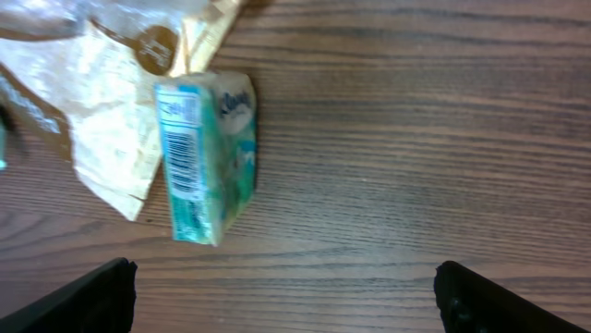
measured depth of point (566, 310) = 17.4cm
point (317, 59) depth estimate = 14.9cm
point (339, 204) depth estimate = 17.7cm
which farther point (575, 234) or point (496, 286) = Point (575, 234)
3D dist point (128, 191) to point (575, 234) = 24.8cm
measured depth of point (128, 191) = 17.5cm
camera depth of point (392, 166) = 16.2cm
distance between point (317, 59) and point (392, 166) = 6.9cm
